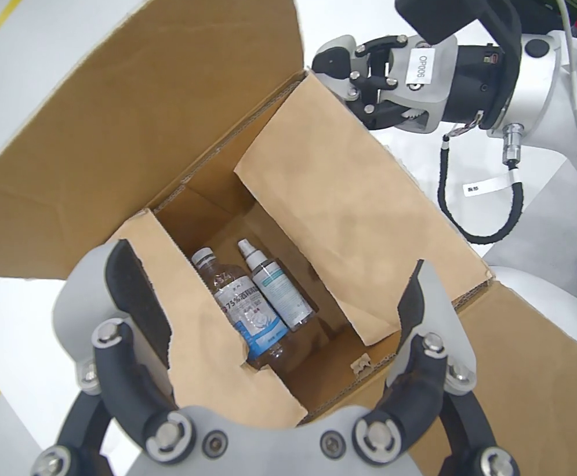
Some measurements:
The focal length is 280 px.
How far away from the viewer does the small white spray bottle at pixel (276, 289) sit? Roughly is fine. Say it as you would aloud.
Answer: Thirty-six centimetres
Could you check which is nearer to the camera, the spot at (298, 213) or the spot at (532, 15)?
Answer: The spot at (298, 213)
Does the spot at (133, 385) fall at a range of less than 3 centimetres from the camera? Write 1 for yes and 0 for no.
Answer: 0
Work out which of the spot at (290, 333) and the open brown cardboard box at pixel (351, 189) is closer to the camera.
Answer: The open brown cardboard box at pixel (351, 189)
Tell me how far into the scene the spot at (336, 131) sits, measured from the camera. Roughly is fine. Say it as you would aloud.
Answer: Twenty-five centimetres
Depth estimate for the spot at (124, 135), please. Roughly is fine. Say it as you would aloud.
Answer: Eighteen centimetres
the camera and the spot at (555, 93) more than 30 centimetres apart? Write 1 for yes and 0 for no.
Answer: 0
